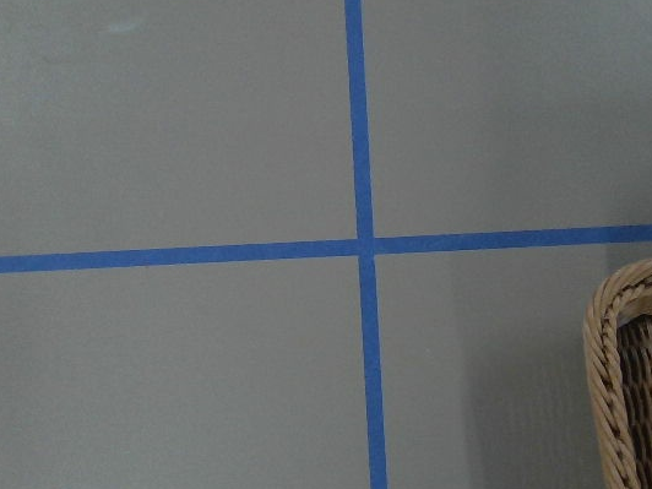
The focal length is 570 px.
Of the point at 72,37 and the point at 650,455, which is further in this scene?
the point at 72,37

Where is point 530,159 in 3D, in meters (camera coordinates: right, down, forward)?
(0.125, -0.052, 0.351)

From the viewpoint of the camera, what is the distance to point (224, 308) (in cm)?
35.0

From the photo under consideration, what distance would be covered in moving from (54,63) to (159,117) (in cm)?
7.5

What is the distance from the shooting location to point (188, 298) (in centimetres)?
35.1

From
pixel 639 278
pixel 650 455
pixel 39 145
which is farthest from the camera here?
pixel 39 145

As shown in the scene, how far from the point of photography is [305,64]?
35.7cm

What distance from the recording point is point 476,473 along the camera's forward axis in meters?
0.337

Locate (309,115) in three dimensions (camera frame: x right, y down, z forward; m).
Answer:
(-0.010, -0.080, 0.355)

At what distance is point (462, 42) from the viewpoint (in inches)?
14.01

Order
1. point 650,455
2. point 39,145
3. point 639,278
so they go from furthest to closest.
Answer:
point 39,145
point 650,455
point 639,278

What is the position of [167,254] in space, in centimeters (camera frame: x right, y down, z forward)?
(-9.8, 0.6, 35.2)

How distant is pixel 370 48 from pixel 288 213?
4.52 inches

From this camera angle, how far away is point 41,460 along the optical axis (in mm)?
348

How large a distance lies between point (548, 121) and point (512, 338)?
0.442 ft

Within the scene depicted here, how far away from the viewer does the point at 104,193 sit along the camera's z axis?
35.5 cm

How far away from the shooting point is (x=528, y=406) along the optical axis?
33.9cm

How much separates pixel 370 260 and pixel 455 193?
2.62 inches

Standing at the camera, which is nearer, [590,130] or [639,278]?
[639,278]

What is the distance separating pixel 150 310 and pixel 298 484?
140 mm

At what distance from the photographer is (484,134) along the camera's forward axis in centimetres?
35.2

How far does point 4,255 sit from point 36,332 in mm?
52

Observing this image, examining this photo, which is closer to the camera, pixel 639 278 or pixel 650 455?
pixel 639 278
